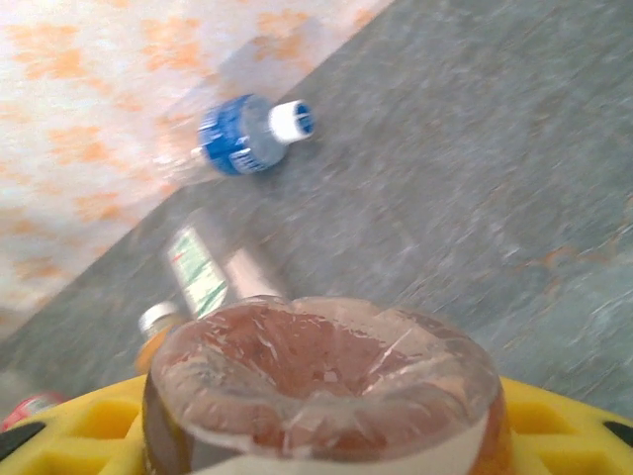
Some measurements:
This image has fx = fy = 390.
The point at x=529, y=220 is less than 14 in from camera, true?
Yes

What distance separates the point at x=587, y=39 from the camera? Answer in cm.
23.3 cm

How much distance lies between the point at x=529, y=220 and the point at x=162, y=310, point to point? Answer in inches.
10.8 in

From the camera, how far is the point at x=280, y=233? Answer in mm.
325 mm

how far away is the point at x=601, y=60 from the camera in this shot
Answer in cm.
22.4 cm

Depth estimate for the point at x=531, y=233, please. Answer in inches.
8.5 in

